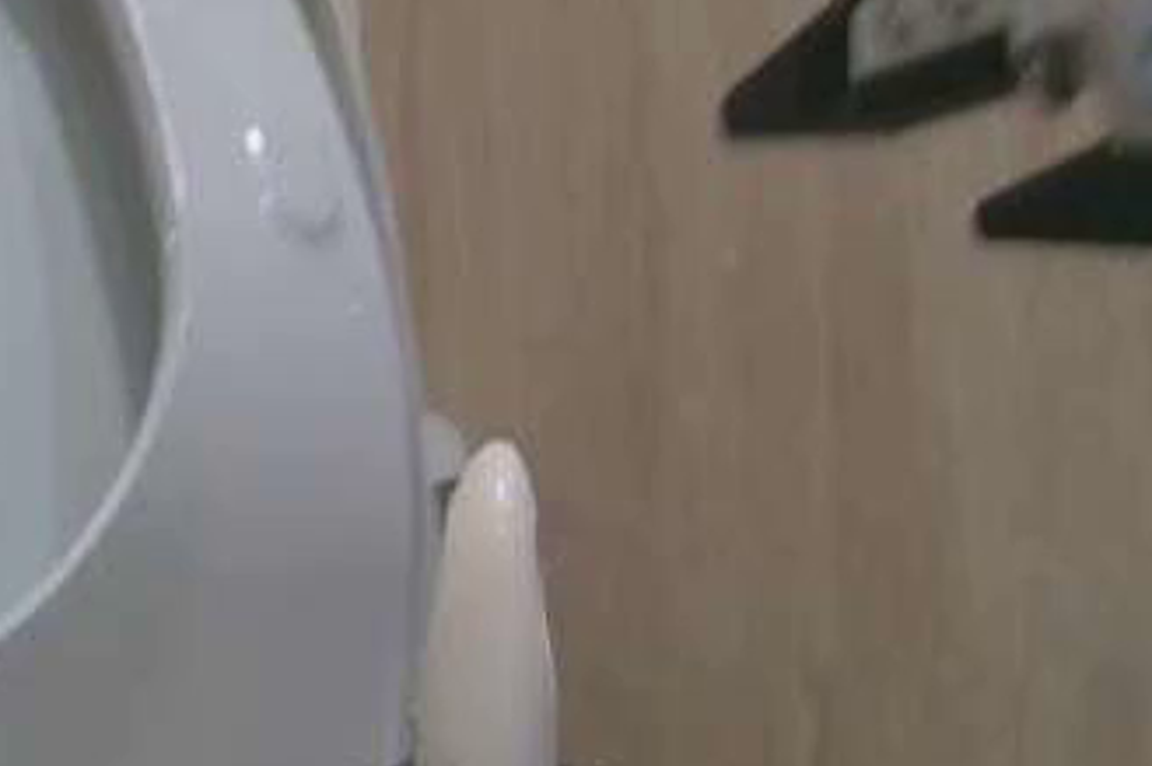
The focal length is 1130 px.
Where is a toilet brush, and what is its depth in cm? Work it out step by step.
Pixel: (484, 694)
Edge pixels: (421, 692), (558, 692)
Size in the image = 558 − 421 = 137 px
Physical size ≈ 2.2 cm
Distance = focal length × physical size / size in the image = 1130 × 2.2 / 137 = 18.1 cm
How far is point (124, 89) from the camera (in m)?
0.366
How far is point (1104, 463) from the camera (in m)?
0.473
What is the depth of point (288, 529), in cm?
34.7
